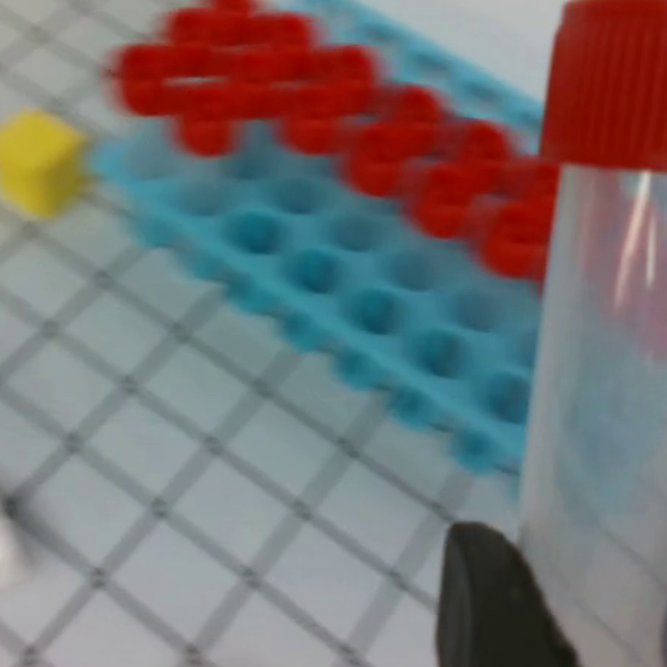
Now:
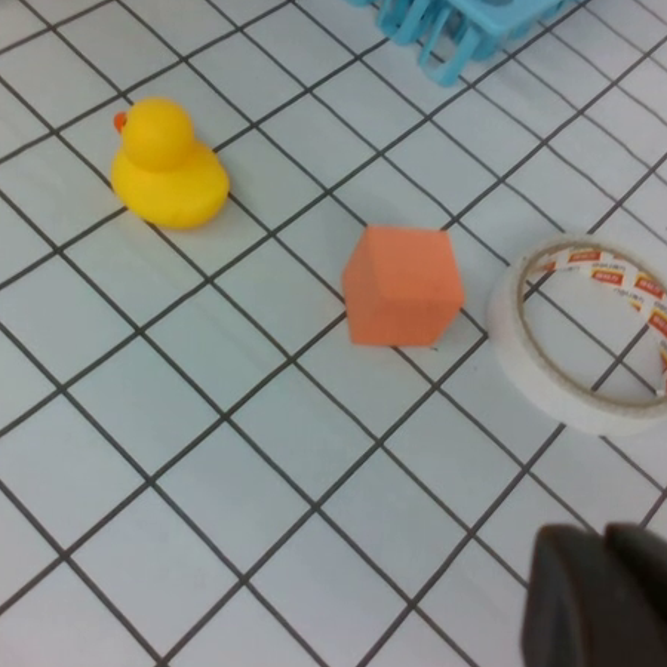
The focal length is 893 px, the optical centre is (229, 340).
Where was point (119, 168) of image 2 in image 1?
out of view
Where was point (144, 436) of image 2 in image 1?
out of view
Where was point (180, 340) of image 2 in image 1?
out of view
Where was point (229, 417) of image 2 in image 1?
out of view
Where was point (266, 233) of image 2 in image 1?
out of view
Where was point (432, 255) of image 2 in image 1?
out of view
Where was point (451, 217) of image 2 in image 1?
out of view
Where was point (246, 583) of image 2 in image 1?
out of view
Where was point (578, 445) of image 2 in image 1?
out of view
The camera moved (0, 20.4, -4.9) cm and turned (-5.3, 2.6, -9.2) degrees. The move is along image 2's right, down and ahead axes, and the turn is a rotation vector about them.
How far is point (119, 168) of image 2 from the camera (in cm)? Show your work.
Same point in image 1: out of view, so can't triangulate
Depth by eye ≈ 37.8 cm
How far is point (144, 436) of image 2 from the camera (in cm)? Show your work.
Same point in image 1: out of view, so can't triangulate
Depth by eye ≈ 33.7 cm
